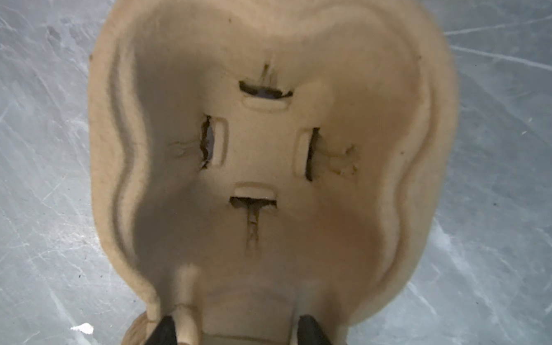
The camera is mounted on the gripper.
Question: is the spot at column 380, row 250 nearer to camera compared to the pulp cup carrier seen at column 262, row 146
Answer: Yes.

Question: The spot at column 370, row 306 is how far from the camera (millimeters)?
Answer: Roughly 95 mm.

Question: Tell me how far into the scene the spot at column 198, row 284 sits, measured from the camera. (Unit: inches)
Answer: Roughly 3.6 in.

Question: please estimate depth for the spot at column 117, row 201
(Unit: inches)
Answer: Roughly 3.2 in.

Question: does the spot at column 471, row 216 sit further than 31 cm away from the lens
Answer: No.

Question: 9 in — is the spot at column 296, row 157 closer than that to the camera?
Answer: Yes.

